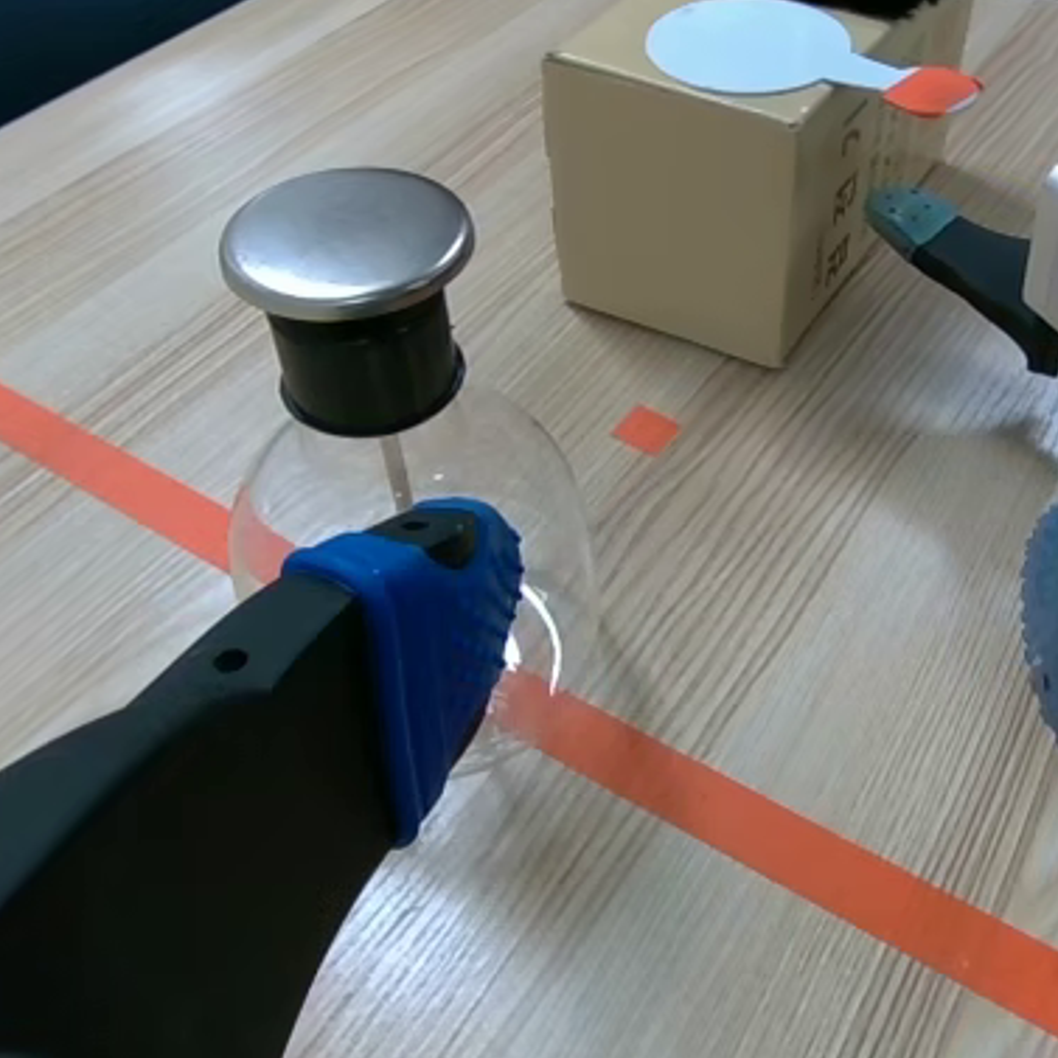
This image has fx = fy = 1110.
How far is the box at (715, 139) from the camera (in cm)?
39.6
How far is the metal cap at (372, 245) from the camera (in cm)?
21.1
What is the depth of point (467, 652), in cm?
12.0
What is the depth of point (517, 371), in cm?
41.3
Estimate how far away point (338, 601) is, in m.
0.101
